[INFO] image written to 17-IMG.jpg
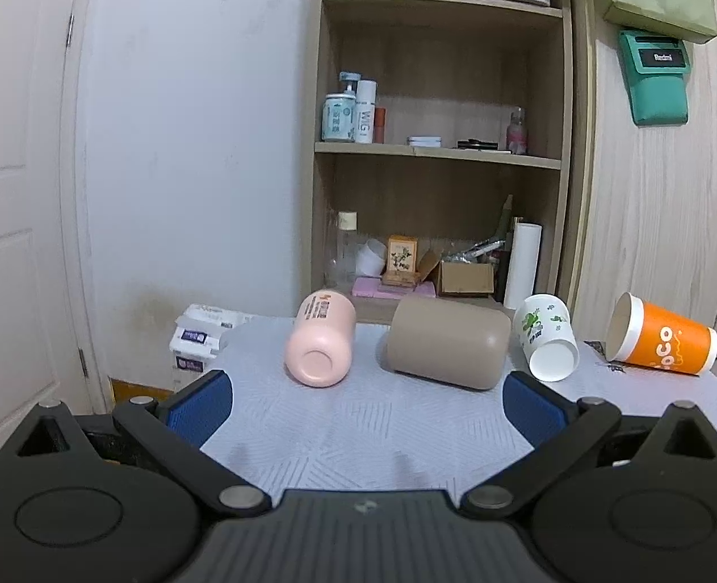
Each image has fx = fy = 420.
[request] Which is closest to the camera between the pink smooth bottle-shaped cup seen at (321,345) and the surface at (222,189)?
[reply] the pink smooth bottle-shaped cup seen at (321,345)
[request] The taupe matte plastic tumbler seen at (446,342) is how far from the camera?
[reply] approx. 374 mm
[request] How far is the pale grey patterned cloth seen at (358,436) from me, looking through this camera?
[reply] approx. 314 mm
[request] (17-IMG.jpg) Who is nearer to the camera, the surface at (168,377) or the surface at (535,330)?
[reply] the surface at (535,330)
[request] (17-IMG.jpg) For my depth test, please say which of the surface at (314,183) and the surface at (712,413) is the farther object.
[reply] the surface at (314,183)
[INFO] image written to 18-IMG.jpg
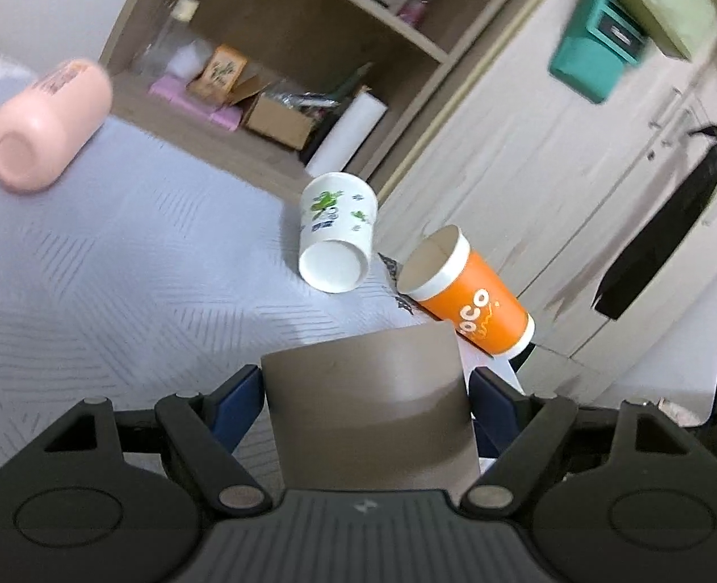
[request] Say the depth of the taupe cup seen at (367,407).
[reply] approx. 121 mm
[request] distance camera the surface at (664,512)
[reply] approx. 47 mm
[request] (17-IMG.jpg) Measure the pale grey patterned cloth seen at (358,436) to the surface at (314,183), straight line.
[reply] approx. 562 mm
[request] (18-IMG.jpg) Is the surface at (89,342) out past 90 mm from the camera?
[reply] yes
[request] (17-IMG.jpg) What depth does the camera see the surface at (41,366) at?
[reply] approx. 1050 mm
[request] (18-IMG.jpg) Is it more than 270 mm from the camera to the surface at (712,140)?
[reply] yes
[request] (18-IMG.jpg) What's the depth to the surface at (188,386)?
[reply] approx. 192 mm
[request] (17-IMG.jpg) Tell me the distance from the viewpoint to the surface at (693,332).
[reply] approx. 378 mm
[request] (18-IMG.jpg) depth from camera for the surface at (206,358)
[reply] approx. 213 mm
